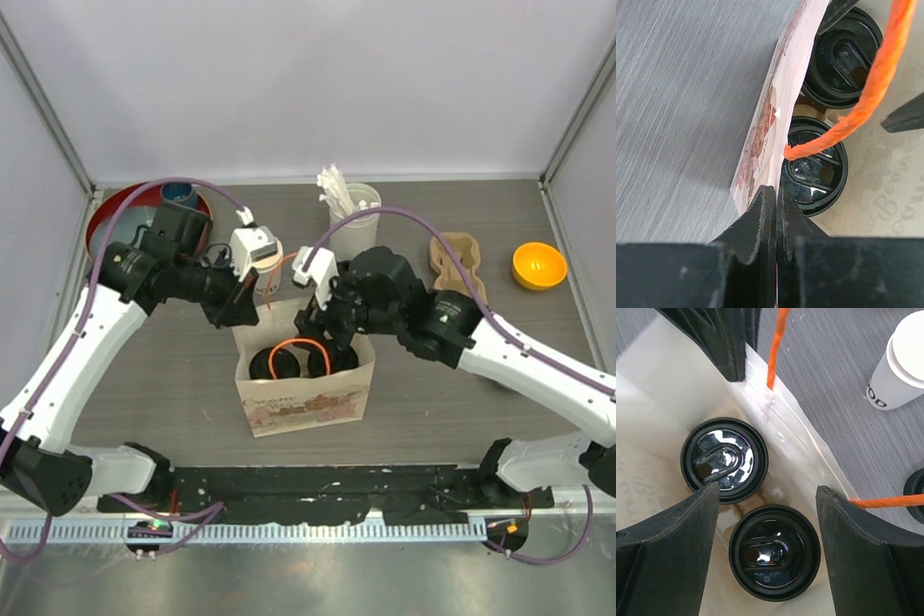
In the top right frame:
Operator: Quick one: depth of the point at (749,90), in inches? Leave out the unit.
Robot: 15.0
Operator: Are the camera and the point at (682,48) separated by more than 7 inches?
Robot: Yes
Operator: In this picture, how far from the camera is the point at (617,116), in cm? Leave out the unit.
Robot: 35.5
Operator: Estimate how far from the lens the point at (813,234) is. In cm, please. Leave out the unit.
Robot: 8.6
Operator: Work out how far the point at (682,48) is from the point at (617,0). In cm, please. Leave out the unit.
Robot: 8.6
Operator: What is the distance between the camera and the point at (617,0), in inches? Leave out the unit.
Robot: 13.7
